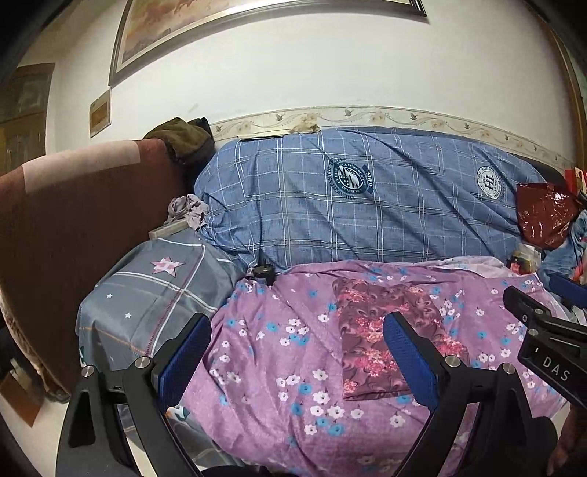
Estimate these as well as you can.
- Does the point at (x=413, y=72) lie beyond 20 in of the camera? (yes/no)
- Yes
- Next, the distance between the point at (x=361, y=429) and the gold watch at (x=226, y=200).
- No gold watch in view, so I can't say.
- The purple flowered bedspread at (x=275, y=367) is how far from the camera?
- Roughly 16.1 in from the viewpoint.
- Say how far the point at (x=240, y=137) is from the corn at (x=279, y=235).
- I don't see any corn in this image.
